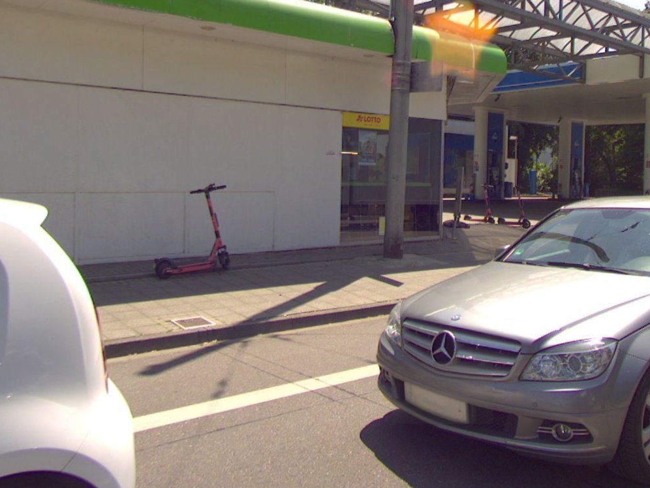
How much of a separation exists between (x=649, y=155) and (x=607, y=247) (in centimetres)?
2289

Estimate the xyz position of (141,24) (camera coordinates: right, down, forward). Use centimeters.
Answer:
(-262, -303, 922)

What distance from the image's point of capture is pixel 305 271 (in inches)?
376

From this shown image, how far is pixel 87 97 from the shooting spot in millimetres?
8978

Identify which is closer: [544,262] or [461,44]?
[544,262]

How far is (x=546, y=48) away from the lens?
19.2 metres

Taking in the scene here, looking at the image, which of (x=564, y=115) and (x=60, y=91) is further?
(x=564, y=115)

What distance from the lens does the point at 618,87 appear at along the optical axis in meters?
24.2

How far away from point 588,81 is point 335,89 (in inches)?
595

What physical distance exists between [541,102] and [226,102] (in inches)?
941

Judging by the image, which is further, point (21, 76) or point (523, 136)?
point (523, 136)

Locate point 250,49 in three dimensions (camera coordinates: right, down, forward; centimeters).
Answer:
(-120, -302, 1031)

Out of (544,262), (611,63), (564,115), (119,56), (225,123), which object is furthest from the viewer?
(564,115)

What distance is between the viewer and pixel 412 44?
1060cm

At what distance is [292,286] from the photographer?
8636 millimetres

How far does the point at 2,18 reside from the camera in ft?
27.0

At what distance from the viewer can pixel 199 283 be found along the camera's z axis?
8.49 metres

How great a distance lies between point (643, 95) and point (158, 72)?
2369 cm

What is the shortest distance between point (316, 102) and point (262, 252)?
2666 millimetres

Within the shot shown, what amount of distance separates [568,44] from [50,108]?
18.5 meters

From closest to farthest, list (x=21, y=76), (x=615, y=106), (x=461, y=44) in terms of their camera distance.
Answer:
(x=21, y=76)
(x=461, y=44)
(x=615, y=106)

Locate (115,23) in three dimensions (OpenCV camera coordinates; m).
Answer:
(-2.94, -2.98, 9.05)

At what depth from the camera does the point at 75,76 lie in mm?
8781
